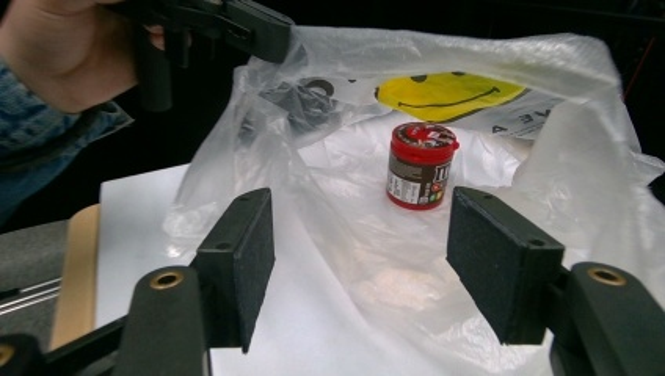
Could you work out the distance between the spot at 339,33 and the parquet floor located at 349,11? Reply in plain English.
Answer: I can't tell, because I don't see any parquet floor.
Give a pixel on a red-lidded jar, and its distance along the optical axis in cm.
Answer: 422,166, 33.7cm
